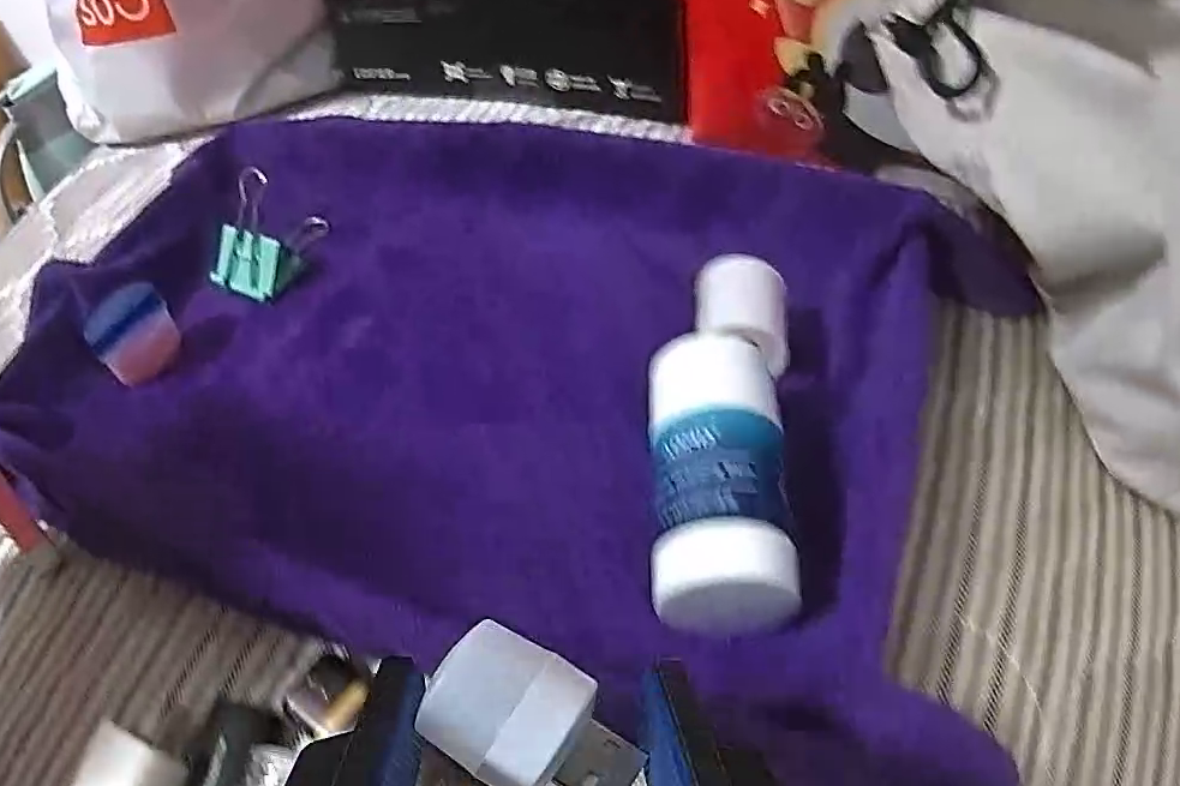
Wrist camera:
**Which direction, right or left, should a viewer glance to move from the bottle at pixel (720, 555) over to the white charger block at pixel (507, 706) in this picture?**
Left

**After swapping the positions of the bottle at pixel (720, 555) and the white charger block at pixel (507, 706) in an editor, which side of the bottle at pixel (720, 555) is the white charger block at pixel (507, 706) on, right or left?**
Right

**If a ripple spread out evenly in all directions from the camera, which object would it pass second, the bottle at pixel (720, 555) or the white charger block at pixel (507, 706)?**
The bottle

